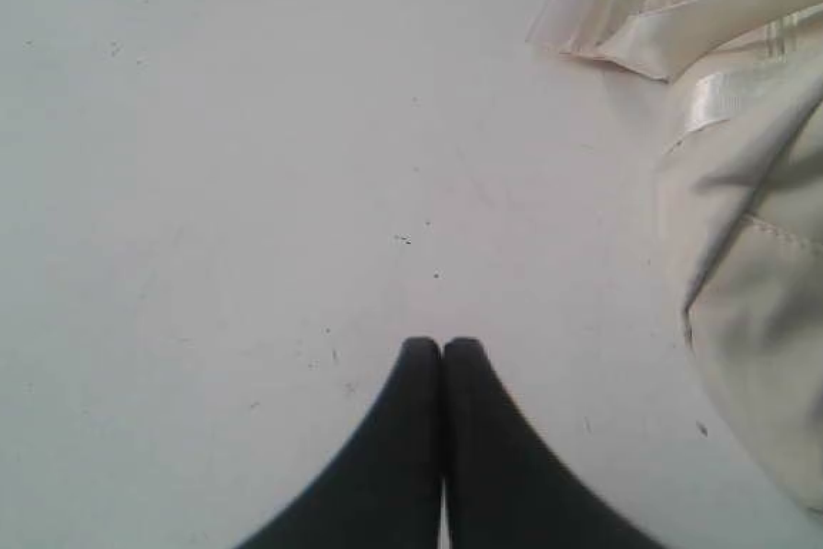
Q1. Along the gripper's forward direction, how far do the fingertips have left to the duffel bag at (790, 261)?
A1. 0.105 m along the approach axis.

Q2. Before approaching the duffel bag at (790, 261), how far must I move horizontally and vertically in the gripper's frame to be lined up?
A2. Move 0.113 m to the right and 0.026 m down.

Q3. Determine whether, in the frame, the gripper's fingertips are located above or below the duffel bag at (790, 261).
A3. The gripper's fingertips appear below the duffel bag at (790, 261) in the frame.

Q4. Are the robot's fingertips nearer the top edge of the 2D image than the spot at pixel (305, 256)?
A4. No.

